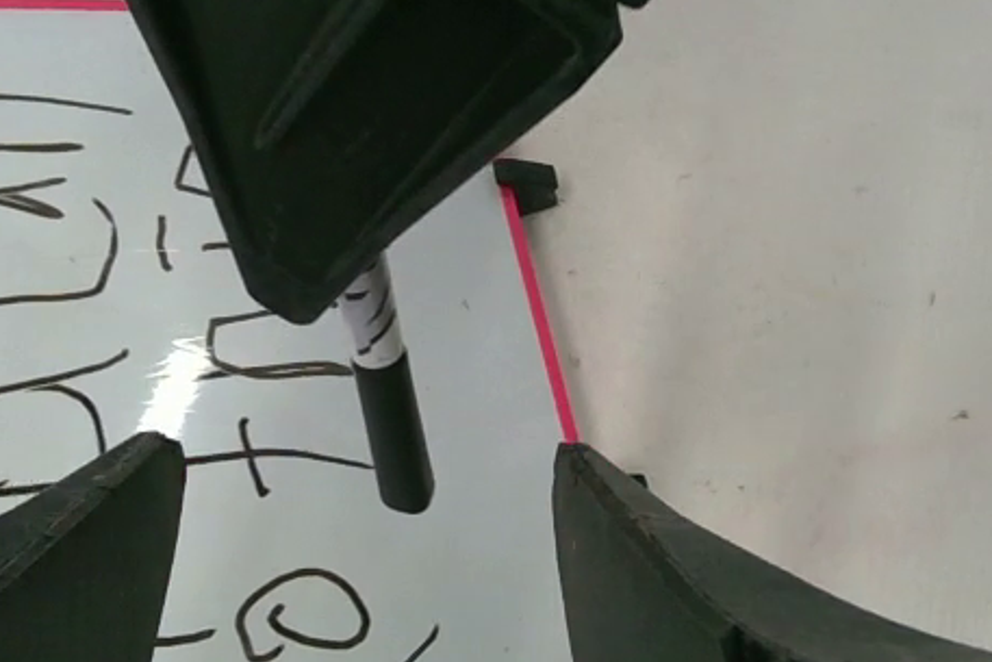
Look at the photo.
Query: Advance the TCP 2cm along its approach direction: would it remain short of the marker at pixel <367, 302>? True or false?
Result: True
